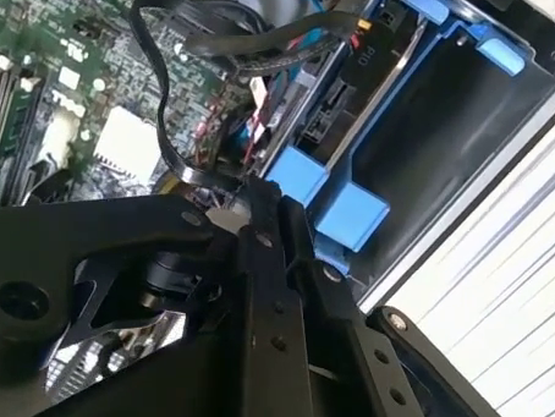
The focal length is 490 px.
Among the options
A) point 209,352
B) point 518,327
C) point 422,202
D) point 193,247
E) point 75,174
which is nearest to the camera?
point 209,352

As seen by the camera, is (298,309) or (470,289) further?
(470,289)

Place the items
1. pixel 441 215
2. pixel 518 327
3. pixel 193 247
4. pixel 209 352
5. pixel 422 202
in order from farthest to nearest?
pixel 518 327 > pixel 422 202 > pixel 441 215 > pixel 193 247 > pixel 209 352

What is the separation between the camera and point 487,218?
1.202ft

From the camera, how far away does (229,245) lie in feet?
0.377

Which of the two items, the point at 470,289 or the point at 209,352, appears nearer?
the point at 209,352

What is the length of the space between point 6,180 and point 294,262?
32.2 centimetres

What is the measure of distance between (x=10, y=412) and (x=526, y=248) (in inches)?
15.02

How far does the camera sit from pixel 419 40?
0.612 feet

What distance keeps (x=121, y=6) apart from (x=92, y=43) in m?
0.033

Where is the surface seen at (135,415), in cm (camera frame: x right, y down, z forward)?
(-2.0, 2.9, 6.6)

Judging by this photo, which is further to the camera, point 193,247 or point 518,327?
point 518,327

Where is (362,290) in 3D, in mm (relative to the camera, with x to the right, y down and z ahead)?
(39, 37, 222)

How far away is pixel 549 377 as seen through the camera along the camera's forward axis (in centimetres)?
41.9

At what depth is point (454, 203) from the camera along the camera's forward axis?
0.619 ft

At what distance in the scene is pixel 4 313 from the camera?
0.065m

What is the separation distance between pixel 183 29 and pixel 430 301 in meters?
0.284

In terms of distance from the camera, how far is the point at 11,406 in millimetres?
64

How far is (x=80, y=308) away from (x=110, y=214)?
2.0cm

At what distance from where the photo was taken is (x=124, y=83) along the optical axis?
33.4cm

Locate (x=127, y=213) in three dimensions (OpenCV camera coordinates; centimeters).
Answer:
(-3.2, 0.1, 10.1)

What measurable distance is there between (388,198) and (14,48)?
27.5cm

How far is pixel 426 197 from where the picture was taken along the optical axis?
0.219 m
